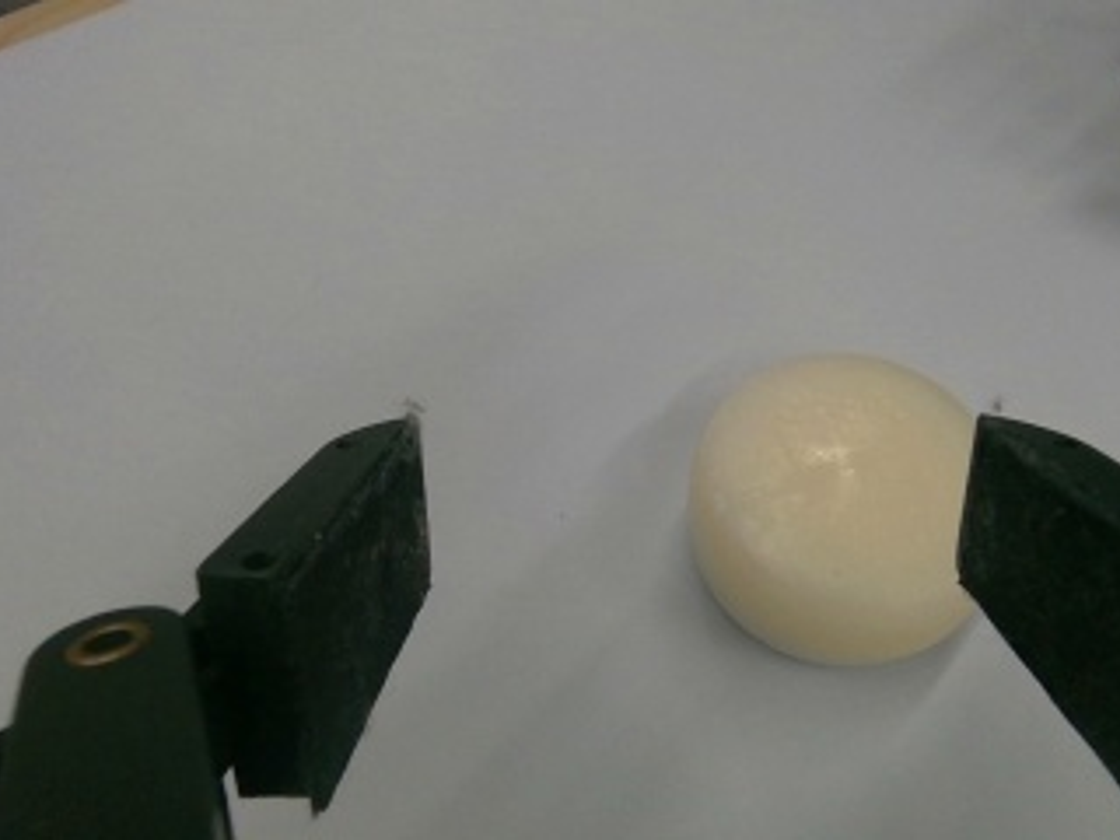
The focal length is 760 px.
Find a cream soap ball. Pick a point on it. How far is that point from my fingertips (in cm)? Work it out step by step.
Where the fingertips would meet: pixel (681, 470), depth: about 11.4 cm
Cream soap ball: pixel (834, 449), depth: about 15.7 cm
Ahead = object depth - fingertip depth = 15.7 - 11.4 = 4.3 cm
Right of the fingertips: about 3.5 cm
Down from the fingertips: about -0.1 cm
Total distance = sqrt(ahead^2 + right^2 + down^2) = sqrt(4.3^2 + 3.5^2 + (-0.1)^2) = 5.5 cm
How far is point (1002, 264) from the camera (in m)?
0.235
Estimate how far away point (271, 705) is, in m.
0.067
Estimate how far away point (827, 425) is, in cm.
15.9
